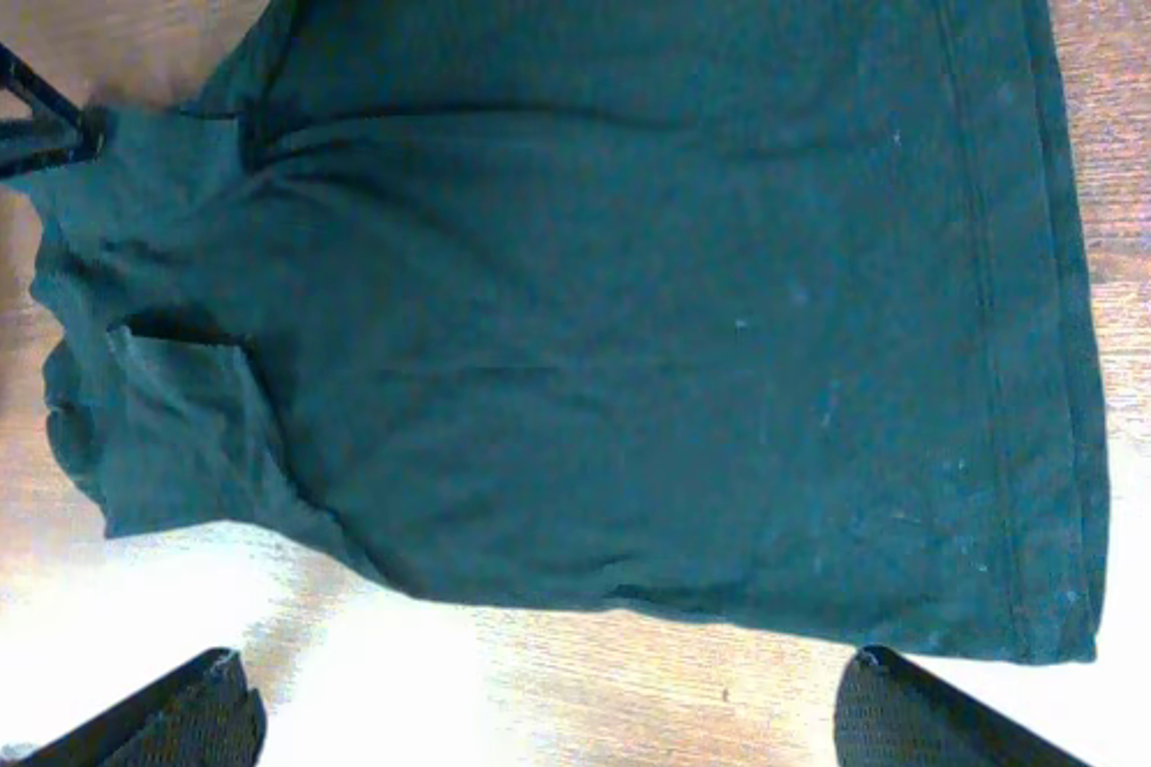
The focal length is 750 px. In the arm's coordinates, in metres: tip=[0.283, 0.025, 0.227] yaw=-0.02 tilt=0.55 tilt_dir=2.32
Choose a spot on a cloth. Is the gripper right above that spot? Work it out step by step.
Cloth: pixel (567, 299)
Where the gripper would land: (765, 475)
Gap right in the picture ≈ -0.090 m
Gap up in the picture ≈ 0.076 m
Picture right, in the arm's axes = (cos(yaw), sin(yaw)) = (cos(-0.02), sin(-0.02)) = (1.000, -0.020)
Picture up, in the arm's axes = (-sin(yaw), cos(yaw)) = (0.020, 1.000)
Move = gap right * picture right + gap up * picture up = -0.090 * (1.000, -0.020) + 0.076 * (0.020, 1.000) = (-0.088, 0.078) m
Goal = tip + move = (0.283, 0.025) + (-0.088, 0.078) = (0.195, 0.103) m
Length of the move = sqrt((-0.088)^2 + 0.078^2) = 0.118 m
Lined up (within 0.02 m)? 0.118 >= 0.02, so no
